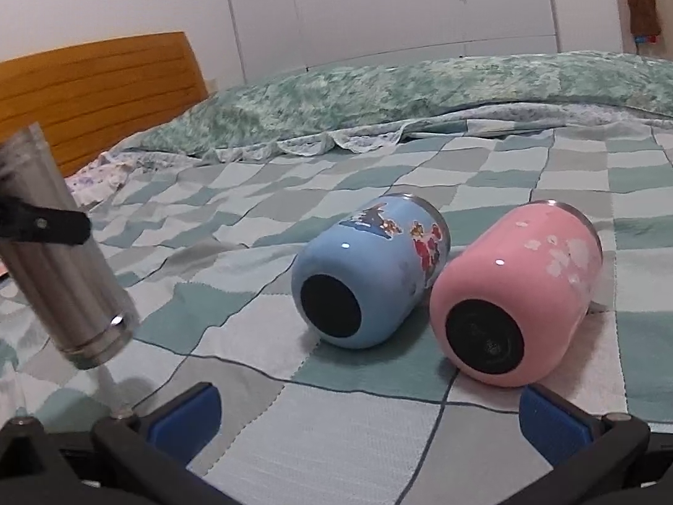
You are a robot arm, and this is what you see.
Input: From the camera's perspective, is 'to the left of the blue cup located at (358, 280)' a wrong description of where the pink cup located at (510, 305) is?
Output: yes
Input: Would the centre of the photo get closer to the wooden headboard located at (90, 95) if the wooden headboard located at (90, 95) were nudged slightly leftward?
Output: no
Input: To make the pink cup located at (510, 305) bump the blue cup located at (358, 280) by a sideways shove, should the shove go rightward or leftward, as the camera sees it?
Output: leftward
